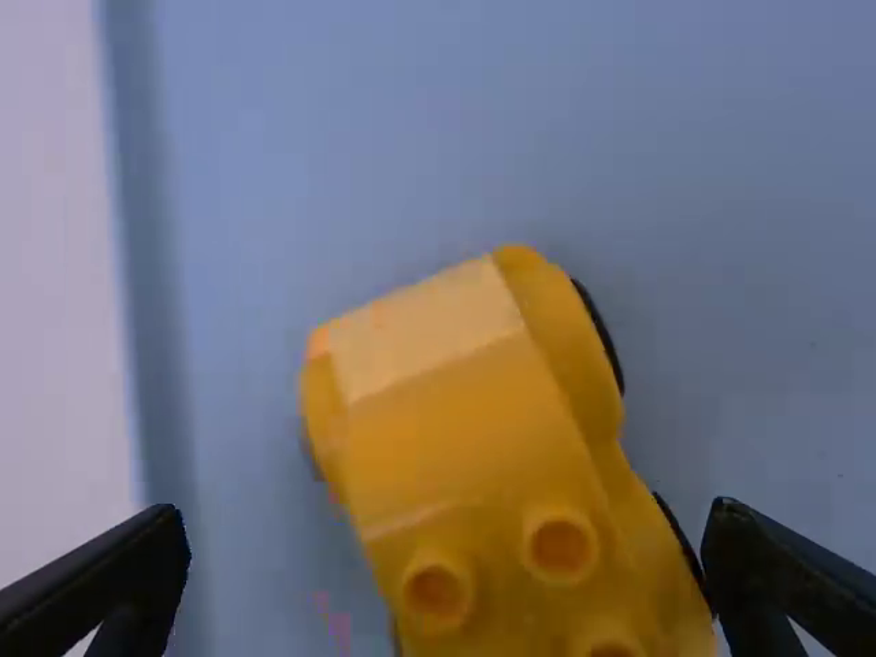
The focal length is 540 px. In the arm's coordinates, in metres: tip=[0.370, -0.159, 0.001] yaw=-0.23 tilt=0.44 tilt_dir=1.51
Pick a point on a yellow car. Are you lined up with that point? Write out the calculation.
Yellow car: at (457, 444)
Where the gripper would land: (443, 531)
Gap right in the picture ≈ 0.003 m
Gap up in the picture ≈ 0.019 m
Picture right, in the arm's axes = (cos(yaw), sin(yaw)) = (cos(-0.23), sin(-0.23)) = (0.974, -0.228)
Picture up, in the arm's axes = (-sin(yaw), cos(yaw)) = (0.228, 0.974)
Move = gap right * picture right + gap up * picture up = 0.003 * (0.974, -0.228) + 0.019 * (0.228, 0.974) = (0.007, 0.018) m
Goal = tip + move = (0.370, -0.159) + (0.007, 0.018) = (0.377, -0.141) m
Distance to move = sqrt(0.007^2 + 0.018^2) = 0.019 m
Lined up (within 0.02 m)? 0.019 < 0.02, so yes
